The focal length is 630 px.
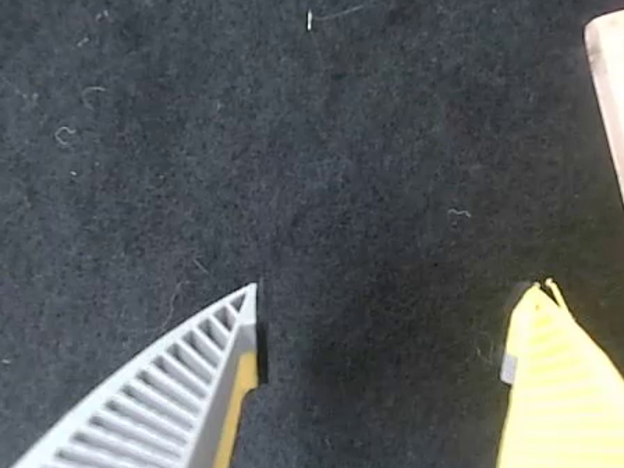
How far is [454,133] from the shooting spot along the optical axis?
5.44 inches

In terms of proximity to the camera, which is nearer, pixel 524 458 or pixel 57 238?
pixel 524 458

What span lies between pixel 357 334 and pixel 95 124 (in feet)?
0.25

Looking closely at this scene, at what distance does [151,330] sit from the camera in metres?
0.15

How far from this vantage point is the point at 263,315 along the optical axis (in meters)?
0.14

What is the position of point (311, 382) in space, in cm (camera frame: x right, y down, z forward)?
(0.0, 3.3, 14.3)

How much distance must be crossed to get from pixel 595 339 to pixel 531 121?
4.8cm

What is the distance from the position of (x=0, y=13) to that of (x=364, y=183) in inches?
3.74

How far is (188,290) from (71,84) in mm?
56

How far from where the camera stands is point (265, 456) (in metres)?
0.14

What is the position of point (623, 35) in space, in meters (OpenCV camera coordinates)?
(0.064, -0.041, 0.131)

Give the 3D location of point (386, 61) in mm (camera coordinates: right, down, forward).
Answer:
(16, -38, 139)

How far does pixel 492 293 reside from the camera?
0.454 ft

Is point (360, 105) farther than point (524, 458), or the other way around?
point (360, 105)

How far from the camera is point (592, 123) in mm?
135

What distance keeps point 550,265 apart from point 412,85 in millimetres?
49

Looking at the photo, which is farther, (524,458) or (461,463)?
(461,463)

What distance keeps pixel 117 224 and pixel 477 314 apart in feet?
0.27

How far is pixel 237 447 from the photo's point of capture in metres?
0.14

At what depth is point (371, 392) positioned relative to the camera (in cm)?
14.2

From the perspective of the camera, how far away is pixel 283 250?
14.3cm
